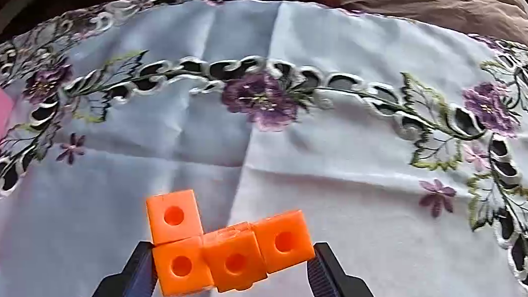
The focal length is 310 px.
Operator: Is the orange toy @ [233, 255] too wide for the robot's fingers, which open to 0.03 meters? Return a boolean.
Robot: false
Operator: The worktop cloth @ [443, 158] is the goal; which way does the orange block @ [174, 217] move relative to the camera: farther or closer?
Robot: farther
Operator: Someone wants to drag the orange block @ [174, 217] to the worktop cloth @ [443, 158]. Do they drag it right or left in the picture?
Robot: right
